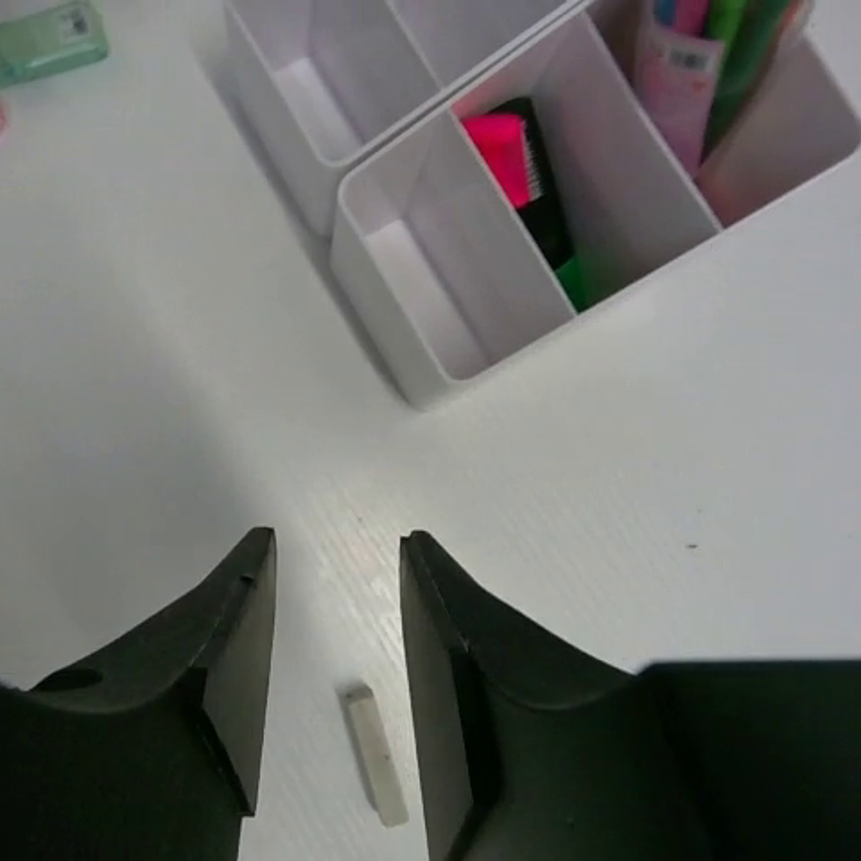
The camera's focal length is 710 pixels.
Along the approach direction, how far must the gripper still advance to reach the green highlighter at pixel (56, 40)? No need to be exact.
278 millimetres.
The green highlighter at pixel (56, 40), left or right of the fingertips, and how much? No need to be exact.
133 millimetres to the left.
